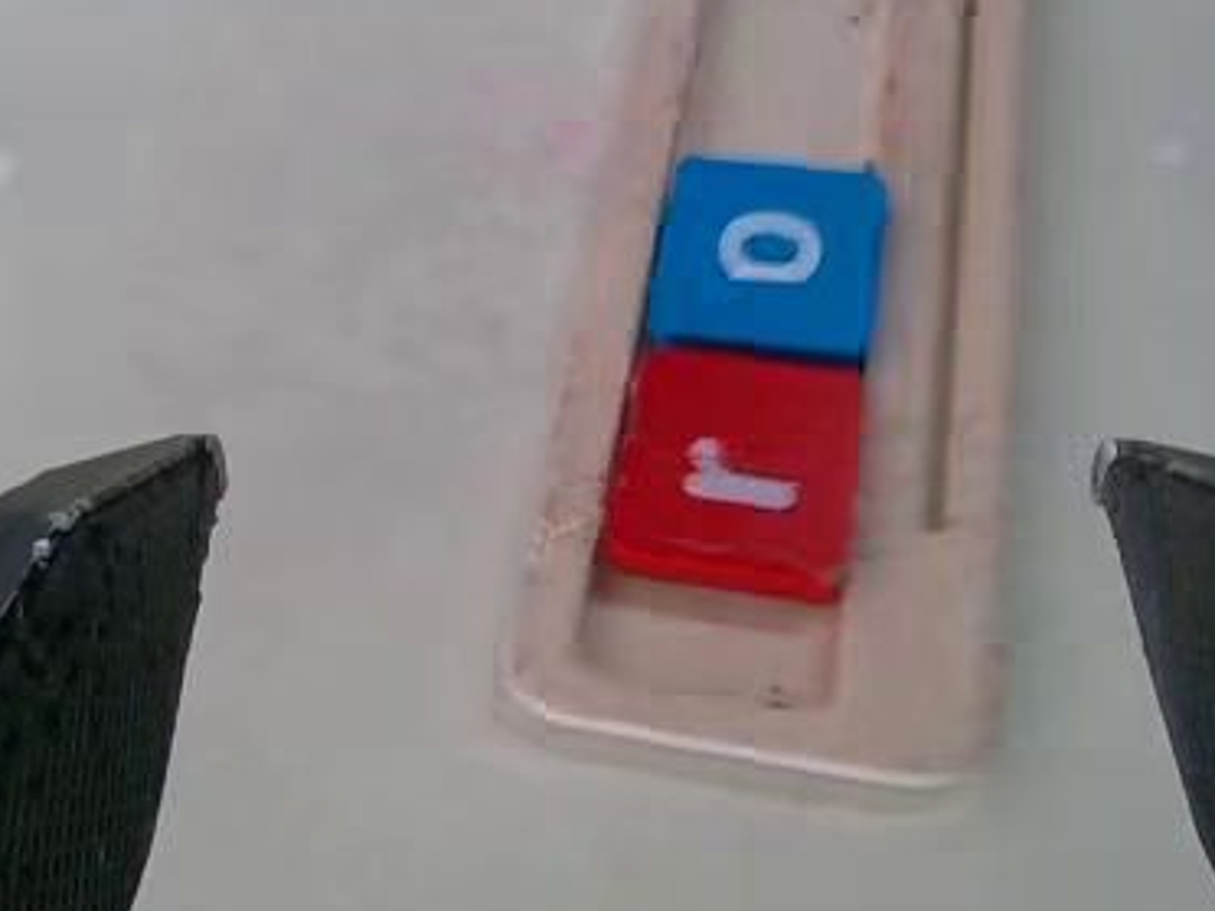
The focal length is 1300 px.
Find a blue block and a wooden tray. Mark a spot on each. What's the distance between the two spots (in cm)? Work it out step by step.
Blue block: pixel (765, 266), depth ≈ 18.2 cm
Wooden tray: pixel (831, 8), depth ≈ 21.2 cm
Gap across the image ≈ 4.8 cm
Depth gap = 21.2 − 18.2 = 3.0 cm
Distance = √(gap across the image² + depth gap²) = √(4.8² + 3.0²) = 5.7 cm
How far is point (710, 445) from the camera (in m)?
0.169
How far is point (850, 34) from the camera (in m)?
0.209
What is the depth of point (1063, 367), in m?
0.180
